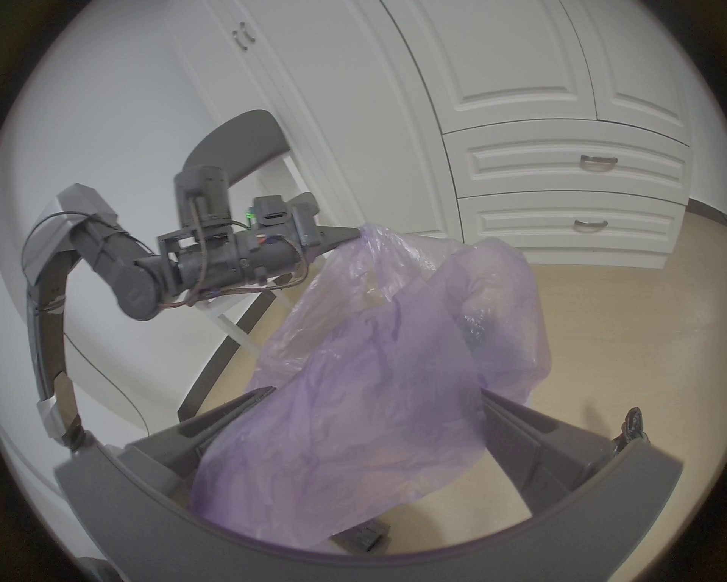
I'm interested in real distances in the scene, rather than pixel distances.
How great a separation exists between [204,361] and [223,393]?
181 mm

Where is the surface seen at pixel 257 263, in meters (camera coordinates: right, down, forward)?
(-0.102, -0.028, 0.175)

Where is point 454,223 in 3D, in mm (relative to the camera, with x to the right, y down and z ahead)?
(288, -214, 567)

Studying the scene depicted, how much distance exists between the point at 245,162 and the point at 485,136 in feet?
2.309

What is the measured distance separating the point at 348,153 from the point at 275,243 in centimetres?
51.3

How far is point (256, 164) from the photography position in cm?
53.5

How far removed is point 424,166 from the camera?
476 mm

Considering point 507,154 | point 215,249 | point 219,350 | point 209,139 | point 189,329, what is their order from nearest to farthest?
1. point 215,249
2. point 507,154
3. point 209,139
4. point 189,329
5. point 219,350

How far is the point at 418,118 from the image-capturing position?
380 millimetres

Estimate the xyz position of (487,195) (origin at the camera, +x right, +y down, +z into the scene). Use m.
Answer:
(0.342, -0.264, 0.454)

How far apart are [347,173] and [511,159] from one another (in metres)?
0.480

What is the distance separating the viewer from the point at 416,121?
389mm

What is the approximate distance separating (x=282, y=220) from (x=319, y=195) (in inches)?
23.60

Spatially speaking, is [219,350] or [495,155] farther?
[219,350]

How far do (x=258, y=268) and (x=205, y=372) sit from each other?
96.6 centimetres

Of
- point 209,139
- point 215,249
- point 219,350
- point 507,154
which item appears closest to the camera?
point 215,249

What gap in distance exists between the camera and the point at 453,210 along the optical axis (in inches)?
21.03

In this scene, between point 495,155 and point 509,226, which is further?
point 509,226

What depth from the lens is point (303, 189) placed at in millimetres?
625

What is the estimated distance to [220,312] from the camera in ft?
1.352

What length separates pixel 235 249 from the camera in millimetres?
166

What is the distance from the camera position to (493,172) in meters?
0.400
